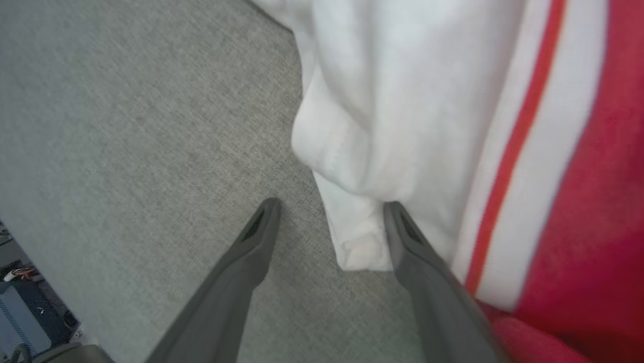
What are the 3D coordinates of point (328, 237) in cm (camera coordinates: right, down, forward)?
(0.3, 2.0, 9.5)

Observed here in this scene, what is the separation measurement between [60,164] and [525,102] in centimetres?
18.5

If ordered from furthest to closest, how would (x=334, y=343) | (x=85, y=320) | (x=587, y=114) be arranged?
(x=85, y=320), (x=334, y=343), (x=587, y=114)

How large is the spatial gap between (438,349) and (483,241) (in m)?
0.04

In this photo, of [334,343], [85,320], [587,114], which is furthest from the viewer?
[85,320]

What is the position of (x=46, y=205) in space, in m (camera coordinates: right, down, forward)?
(-0.135, 0.012, 0.122)

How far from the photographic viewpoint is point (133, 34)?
0.10m

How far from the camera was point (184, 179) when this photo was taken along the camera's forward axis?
0.338 feet

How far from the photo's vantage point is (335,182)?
0.09 meters

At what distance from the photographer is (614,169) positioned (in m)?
0.07

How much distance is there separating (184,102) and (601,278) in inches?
5.93

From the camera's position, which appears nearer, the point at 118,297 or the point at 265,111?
the point at 265,111

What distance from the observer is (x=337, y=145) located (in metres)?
0.08

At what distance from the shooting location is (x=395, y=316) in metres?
0.09

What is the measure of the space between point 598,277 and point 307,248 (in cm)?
9.1

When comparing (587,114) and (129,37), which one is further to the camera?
(129,37)

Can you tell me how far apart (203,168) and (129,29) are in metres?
0.06

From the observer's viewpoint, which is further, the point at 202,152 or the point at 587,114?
the point at 202,152

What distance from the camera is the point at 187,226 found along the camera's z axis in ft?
0.35

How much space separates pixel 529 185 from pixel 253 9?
107 mm

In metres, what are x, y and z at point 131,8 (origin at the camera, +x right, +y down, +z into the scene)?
(-0.076, -0.069, 0.100)

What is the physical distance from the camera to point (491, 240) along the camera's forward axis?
0.08 metres

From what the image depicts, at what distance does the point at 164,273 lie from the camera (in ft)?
0.36
